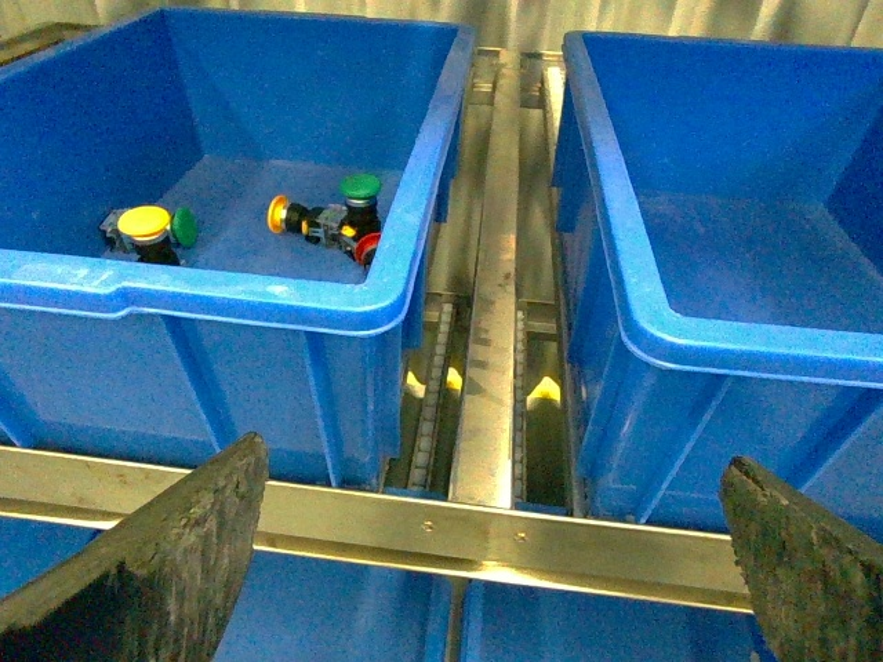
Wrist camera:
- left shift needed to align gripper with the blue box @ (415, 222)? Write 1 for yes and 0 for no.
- 1
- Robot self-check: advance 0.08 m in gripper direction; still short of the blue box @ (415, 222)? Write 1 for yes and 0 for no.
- 1
